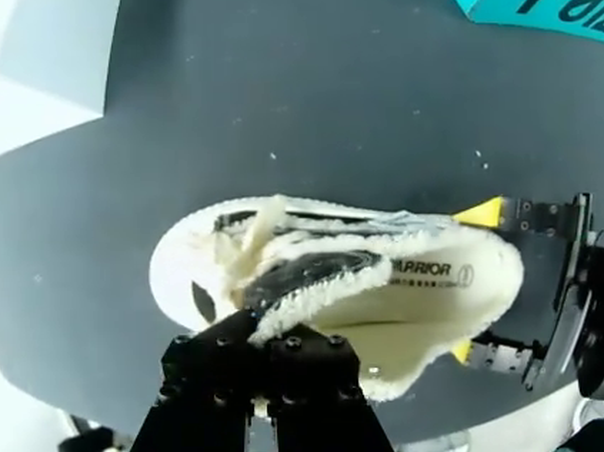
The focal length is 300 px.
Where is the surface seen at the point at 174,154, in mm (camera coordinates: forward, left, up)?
(235, 107, 60)

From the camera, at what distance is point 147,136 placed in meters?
0.237

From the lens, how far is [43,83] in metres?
0.154

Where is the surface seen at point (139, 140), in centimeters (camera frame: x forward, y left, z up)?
(23.7, 14.6, 7.7)

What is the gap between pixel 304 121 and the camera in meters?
0.225

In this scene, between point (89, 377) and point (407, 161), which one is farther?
point (89, 377)

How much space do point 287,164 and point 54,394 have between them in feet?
1.475

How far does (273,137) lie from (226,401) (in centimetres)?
19.8

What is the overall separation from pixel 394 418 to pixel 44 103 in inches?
16.60

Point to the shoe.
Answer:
[364, 280]

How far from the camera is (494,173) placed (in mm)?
213

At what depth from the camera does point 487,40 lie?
0.671 ft

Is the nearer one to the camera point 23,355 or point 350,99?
point 350,99

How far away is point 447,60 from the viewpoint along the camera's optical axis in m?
0.211

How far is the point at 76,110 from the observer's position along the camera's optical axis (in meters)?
0.206

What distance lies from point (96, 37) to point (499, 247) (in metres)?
0.403

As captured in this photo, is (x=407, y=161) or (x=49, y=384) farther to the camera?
(x=49, y=384)

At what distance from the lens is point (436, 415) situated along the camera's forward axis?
22.7 centimetres
